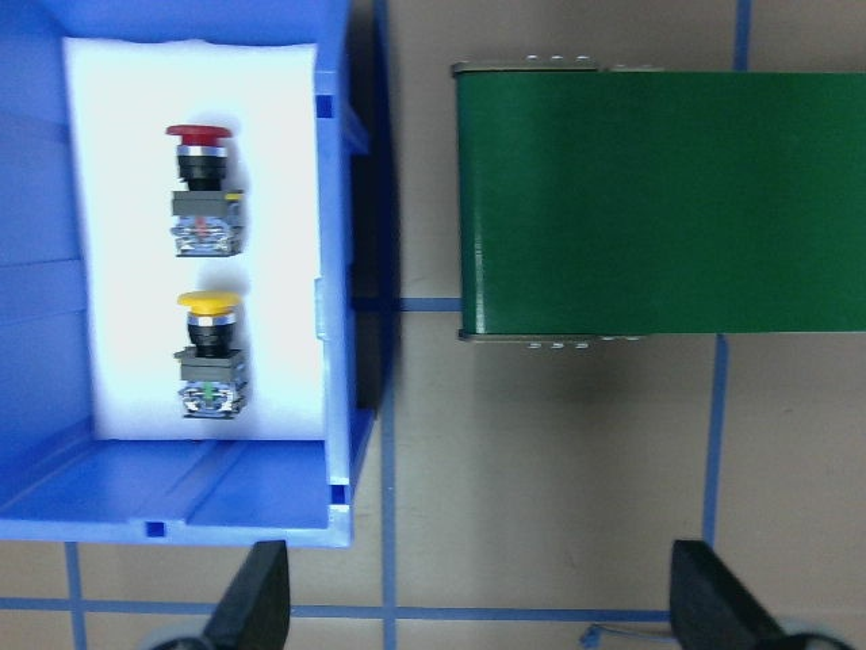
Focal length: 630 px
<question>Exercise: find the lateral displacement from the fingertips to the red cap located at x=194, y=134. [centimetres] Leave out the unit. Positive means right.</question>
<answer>-15.5</answer>
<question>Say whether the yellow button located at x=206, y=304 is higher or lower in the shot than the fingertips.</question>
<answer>higher</answer>
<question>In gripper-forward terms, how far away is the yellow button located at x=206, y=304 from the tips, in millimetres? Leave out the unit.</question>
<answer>230</answer>
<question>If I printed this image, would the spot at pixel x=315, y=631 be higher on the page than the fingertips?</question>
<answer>no</answer>
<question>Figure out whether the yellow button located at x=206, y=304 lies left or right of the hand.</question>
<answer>left</answer>
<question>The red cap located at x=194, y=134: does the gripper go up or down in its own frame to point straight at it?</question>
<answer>up</answer>
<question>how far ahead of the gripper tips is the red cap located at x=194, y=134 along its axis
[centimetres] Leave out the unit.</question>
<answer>22.1</answer>
